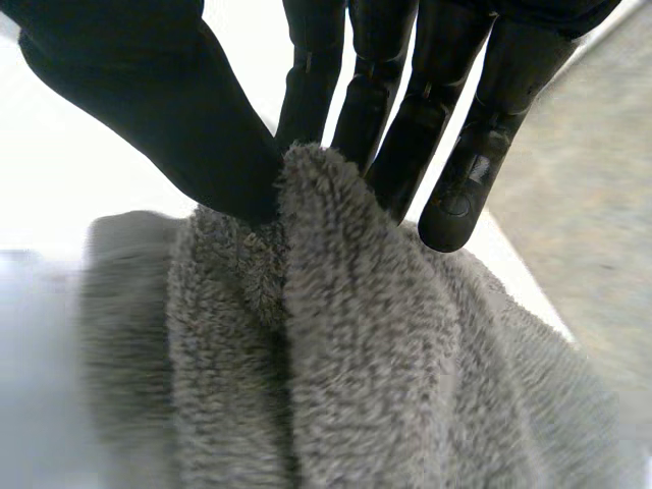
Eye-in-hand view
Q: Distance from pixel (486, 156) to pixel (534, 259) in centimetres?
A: 65.6 cm.
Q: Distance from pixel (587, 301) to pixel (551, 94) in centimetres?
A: 41.1 cm.
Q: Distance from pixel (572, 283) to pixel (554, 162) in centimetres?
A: 22.9 cm.
